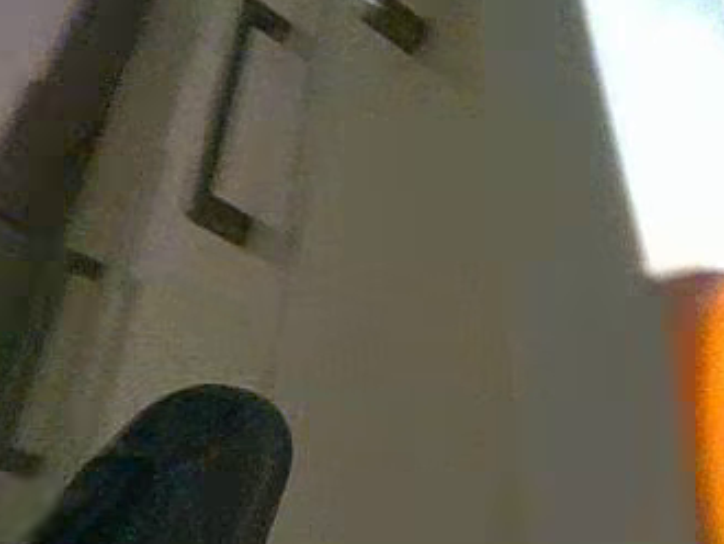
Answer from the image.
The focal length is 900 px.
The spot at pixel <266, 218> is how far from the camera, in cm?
41.7 cm.
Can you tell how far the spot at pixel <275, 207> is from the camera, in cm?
42.1 cm.
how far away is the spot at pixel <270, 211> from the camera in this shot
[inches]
16.5 in.
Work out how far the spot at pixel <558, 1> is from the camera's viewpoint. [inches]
9.6 in.
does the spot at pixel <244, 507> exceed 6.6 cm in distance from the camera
Yes.
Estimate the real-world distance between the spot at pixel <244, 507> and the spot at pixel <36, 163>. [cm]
101.9 cm.
